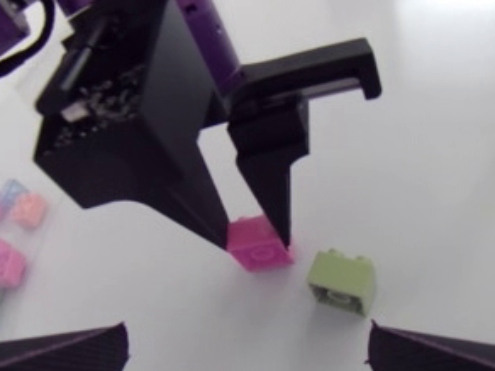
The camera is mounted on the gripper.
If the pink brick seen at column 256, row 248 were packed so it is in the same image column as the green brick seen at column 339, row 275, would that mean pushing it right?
Yes.
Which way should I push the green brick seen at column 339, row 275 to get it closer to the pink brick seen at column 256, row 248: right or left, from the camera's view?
Left.
